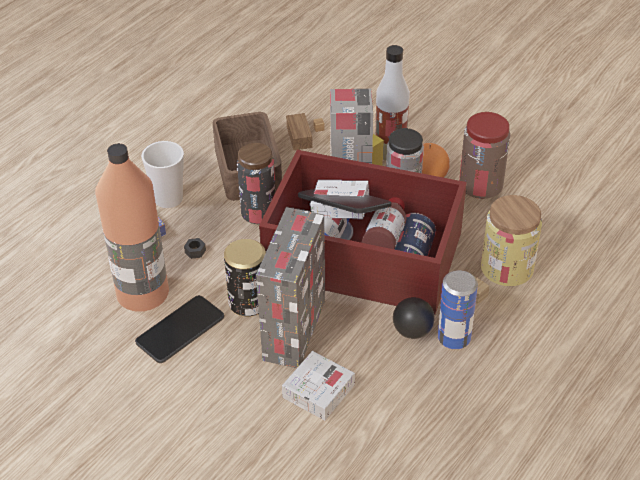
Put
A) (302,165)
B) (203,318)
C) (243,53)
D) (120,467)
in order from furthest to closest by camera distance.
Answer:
(243,53) → (302,165) → (203,318) → (120,467)

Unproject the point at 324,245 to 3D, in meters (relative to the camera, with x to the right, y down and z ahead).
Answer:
(0.007, 0.009, 1.786)

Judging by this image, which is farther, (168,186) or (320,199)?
(168,186)

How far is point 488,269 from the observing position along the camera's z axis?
74.37 inches

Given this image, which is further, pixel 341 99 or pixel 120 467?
pixel 341 99

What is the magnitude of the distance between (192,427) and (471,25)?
1.173 m

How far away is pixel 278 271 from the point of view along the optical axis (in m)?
1.653

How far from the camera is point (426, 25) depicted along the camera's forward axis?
244.6 cm

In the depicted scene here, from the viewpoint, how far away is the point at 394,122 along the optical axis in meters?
2.064

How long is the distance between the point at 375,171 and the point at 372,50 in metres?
0.527

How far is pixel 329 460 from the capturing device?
5.432ft

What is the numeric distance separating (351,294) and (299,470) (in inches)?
13.81

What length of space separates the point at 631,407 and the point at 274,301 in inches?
22.25

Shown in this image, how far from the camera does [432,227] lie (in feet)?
6.312

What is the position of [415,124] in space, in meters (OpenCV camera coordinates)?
(0.186, -0.225, 2.206)

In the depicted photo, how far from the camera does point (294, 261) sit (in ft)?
5.470

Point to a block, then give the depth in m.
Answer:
(299, 131), 2.150 m

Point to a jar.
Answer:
(485, 154)

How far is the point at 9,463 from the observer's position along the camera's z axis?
5.439 feet
